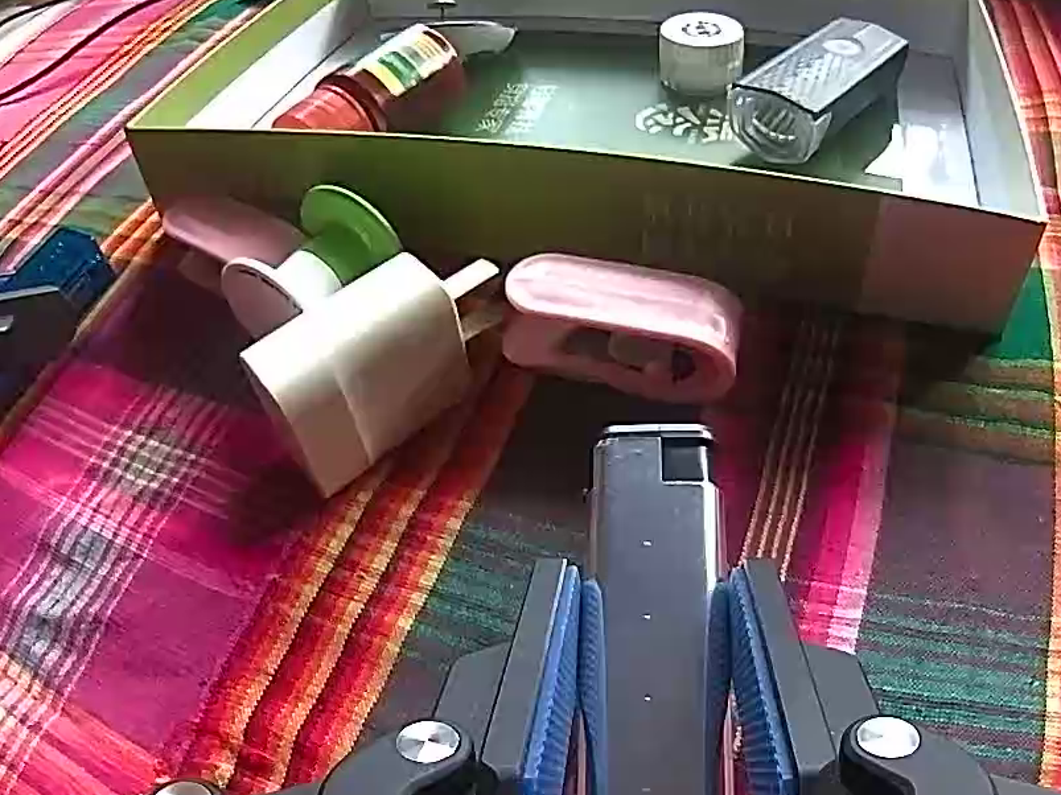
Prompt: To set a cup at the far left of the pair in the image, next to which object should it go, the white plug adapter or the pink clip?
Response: the white plug adapter

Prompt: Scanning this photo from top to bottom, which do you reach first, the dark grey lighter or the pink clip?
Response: the pink clip

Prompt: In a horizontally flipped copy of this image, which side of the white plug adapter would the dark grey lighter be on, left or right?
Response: left

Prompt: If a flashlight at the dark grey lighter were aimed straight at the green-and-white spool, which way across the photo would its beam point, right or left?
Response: left

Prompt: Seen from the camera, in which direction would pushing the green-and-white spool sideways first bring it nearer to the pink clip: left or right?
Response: right

